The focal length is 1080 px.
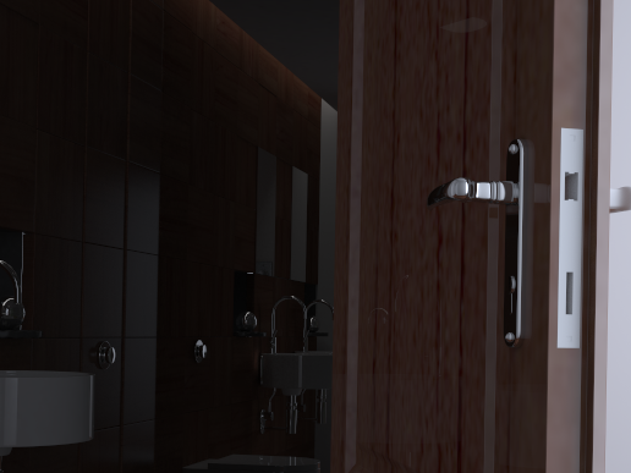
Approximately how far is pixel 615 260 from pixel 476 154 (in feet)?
1.76

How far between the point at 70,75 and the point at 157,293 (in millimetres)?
987

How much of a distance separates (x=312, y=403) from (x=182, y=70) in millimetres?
1385

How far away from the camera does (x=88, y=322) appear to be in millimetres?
3701

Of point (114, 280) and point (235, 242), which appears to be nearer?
point (114, 280)

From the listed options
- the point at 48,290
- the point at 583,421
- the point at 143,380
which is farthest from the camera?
the point at 143,380

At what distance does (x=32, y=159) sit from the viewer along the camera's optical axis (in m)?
3.38

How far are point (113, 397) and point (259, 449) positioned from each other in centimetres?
60

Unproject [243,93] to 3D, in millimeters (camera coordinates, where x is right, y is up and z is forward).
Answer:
(-270, 543, 4238)

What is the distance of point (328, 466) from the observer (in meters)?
4.03

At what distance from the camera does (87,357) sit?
12.1ft

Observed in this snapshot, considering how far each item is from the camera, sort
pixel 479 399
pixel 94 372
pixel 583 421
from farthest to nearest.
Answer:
1. pixel 94 372
2. pixel 479 399
3. pixel 583 421

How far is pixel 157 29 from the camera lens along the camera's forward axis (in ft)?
14.1

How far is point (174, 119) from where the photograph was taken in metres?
4.30

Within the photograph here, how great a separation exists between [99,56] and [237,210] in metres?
0.77

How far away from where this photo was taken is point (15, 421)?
262cm

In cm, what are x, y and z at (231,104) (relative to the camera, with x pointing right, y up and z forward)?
(-32, 50, 425)

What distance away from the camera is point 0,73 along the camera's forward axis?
3.22 meters

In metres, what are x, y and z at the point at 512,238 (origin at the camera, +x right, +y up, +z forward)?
(0.13, 0.00, 0.71)

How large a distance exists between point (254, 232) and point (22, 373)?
1.35 m

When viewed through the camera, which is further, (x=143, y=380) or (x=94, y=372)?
(x=143, y=380)

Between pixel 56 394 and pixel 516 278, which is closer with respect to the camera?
pixel 516 278

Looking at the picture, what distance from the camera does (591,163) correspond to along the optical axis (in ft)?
2.21
